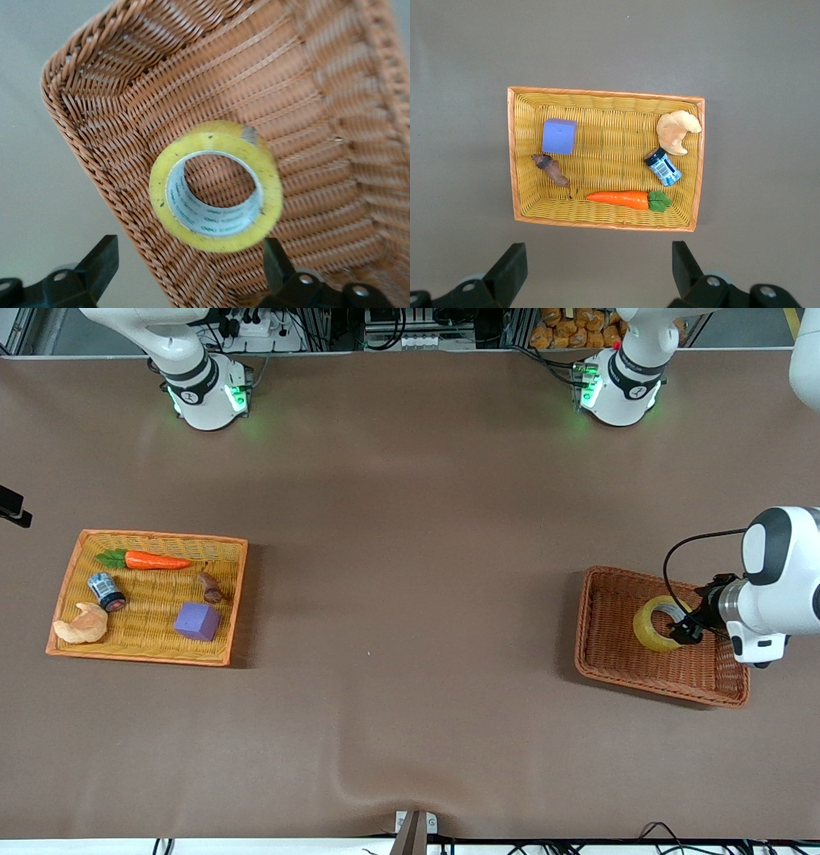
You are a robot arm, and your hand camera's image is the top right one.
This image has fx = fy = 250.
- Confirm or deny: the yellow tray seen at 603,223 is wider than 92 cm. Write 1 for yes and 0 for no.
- 0
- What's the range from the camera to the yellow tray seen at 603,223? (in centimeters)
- Approximately 53.4 cm.
